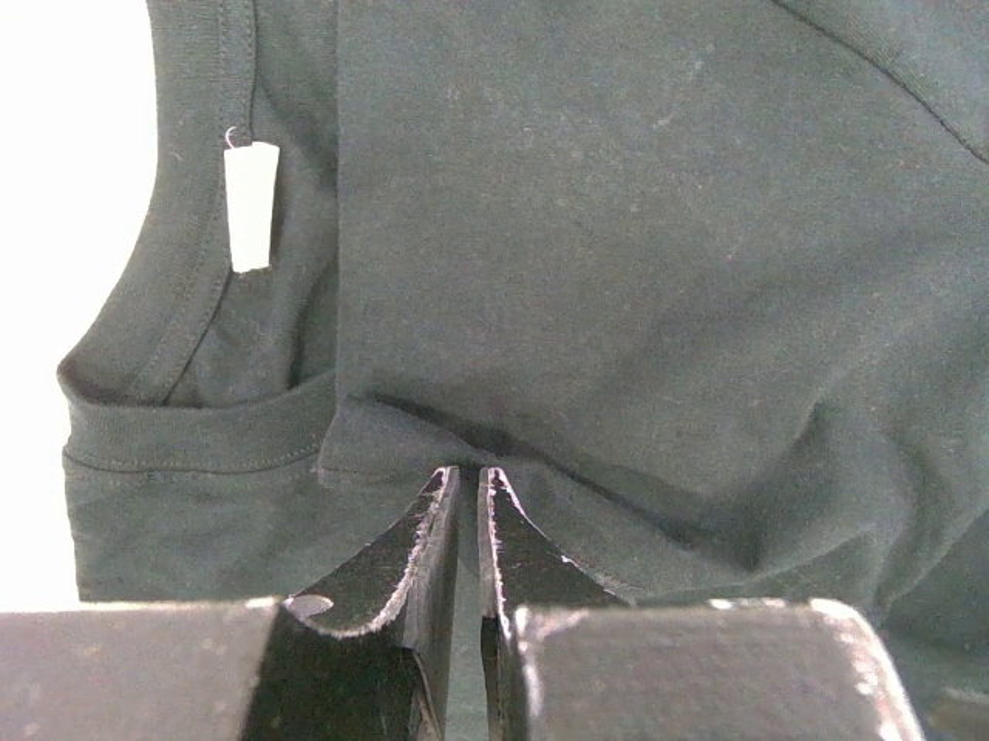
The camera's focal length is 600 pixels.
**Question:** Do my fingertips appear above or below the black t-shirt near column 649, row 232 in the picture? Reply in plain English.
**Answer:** In the picture, the fingertips are below the black t-shirt near column 649, row 232.

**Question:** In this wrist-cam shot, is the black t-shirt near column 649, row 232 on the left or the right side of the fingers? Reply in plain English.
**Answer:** Going by the photo, right.

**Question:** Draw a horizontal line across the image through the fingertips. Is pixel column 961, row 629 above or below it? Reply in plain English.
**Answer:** In the image, pixel column 961, row 629 is below the fingertips.

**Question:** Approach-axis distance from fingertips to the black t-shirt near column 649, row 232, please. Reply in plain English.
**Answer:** The black t-shirt near column 649, row 232: 0.057 m.

